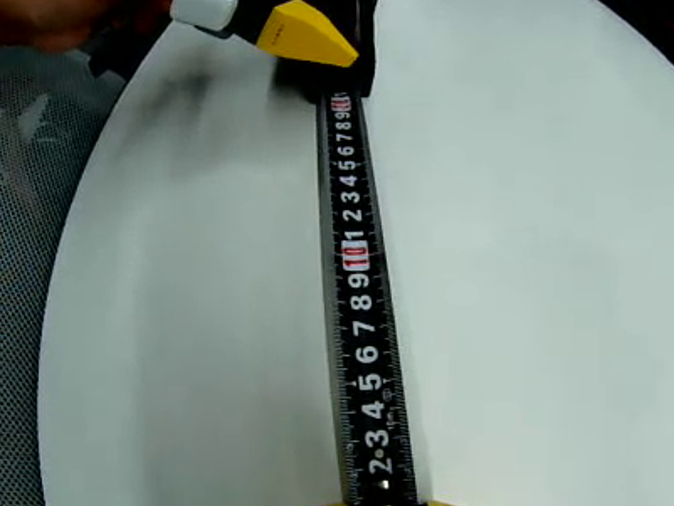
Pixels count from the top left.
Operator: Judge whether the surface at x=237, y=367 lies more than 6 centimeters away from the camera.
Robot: yes
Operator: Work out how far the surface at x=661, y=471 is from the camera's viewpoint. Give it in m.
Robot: 0.087 meters
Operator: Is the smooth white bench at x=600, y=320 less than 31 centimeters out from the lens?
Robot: yes
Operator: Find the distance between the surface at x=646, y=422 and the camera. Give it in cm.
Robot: 10.0 centimeters
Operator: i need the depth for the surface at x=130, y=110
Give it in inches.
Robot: 9.8 inches
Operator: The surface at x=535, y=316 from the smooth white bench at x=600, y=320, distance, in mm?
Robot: 35 millimeters
